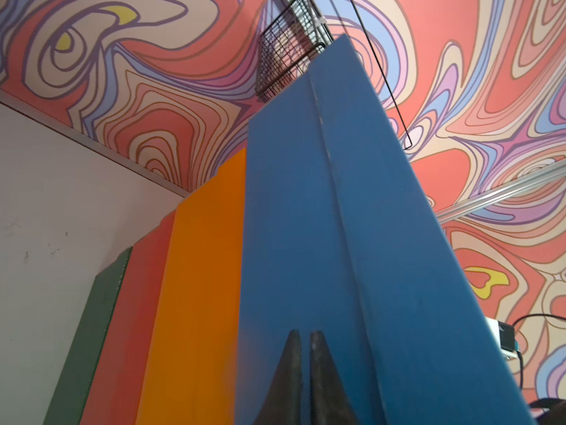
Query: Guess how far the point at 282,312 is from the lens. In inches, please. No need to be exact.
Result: ~5 inches.
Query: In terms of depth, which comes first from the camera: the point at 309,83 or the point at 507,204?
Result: The point at 309,83.
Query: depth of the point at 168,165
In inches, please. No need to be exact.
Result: ~23 inches.
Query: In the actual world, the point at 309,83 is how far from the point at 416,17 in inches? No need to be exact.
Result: ~14 inches.
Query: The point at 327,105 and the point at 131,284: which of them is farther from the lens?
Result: The point at 131,284.
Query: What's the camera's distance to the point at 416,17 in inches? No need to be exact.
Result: ~15 inches.
